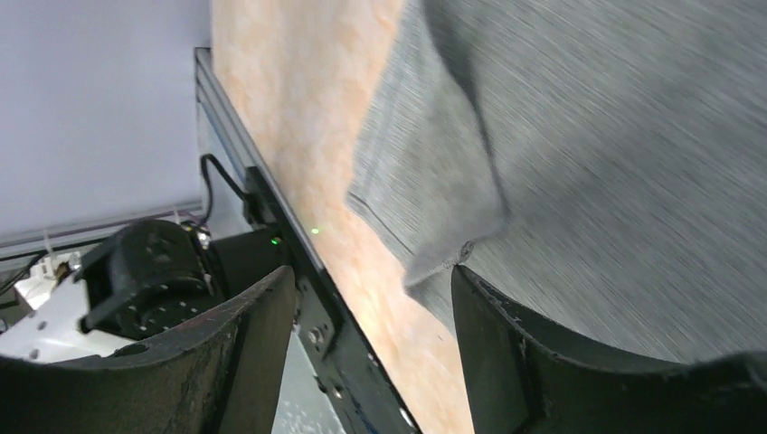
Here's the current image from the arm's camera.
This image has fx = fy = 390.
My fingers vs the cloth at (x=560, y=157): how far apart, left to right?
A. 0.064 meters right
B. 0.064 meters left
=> A.
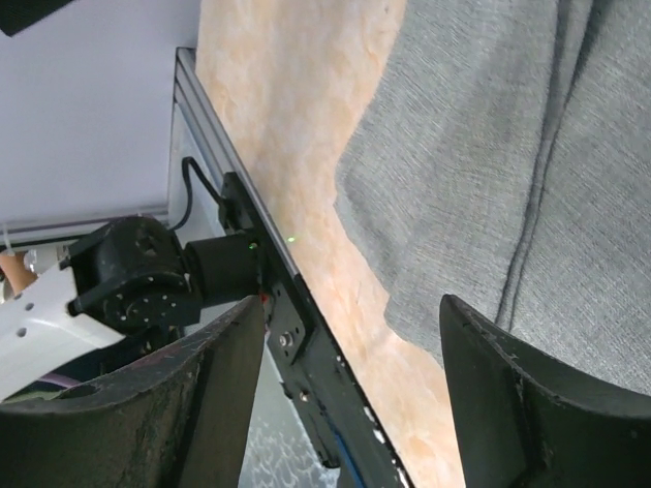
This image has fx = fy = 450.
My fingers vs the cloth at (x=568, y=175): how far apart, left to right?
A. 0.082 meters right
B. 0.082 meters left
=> A.
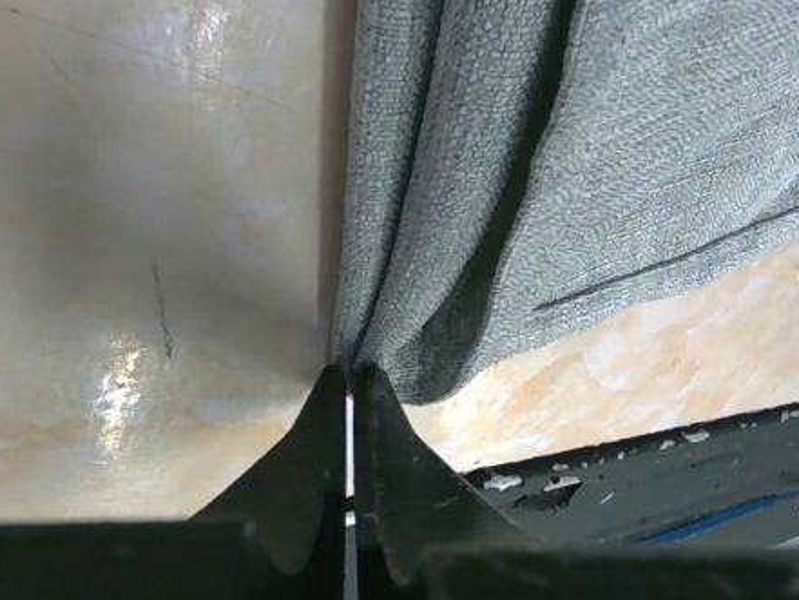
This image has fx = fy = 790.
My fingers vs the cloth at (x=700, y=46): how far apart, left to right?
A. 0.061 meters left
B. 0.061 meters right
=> B.
